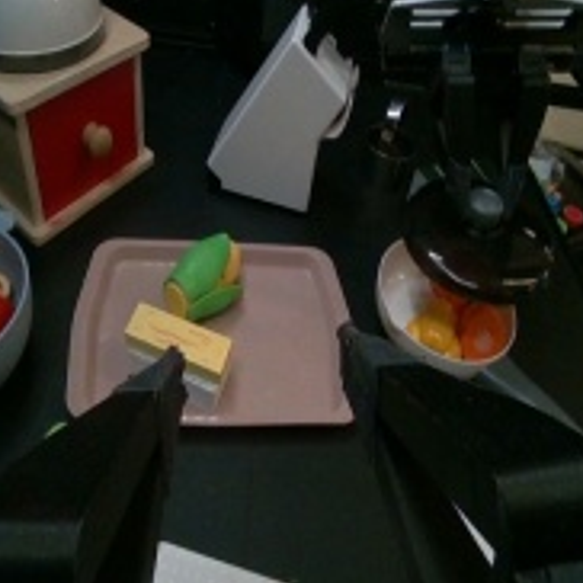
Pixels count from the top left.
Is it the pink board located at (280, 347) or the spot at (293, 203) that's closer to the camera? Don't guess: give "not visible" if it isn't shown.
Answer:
the pink board located at (280, 347)
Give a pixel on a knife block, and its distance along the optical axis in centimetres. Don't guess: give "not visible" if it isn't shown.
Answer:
(280, 110), 48.8 cm
